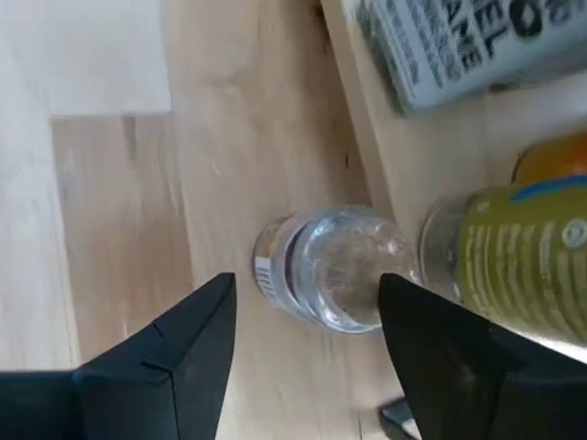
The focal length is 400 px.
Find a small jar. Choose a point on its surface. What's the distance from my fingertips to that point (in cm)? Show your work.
Where the fingertips would meet: pixel (311, 288), depth: about 10.9 cm
Small jar: pixel (327, 252), depth: about 11.5 cm
Forward = object depth - fingertip depth = 11.5 - 10.9 = 0.6 cm
Right of the fingertips: about 0.5 cm
Down from the fingertips: about -0.9 cm
Straight-line distance = sqrt(forward^2 + right^2 + down^2) = sqrt(0.6^2 + 0.5^2 + (-0.9)^2) = 1.2 cm
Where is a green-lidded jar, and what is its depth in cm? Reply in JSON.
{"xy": [538, 251], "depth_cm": 9.3}
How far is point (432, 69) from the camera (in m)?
0.12
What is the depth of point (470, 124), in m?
0.14
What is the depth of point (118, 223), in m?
0.15
